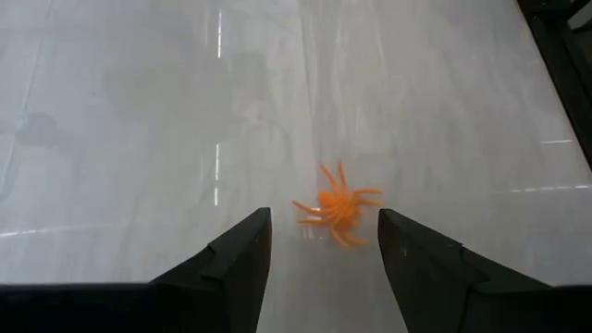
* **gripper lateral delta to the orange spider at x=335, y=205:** 0.2 inches to the right.
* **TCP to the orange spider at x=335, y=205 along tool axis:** 0.5 inches.
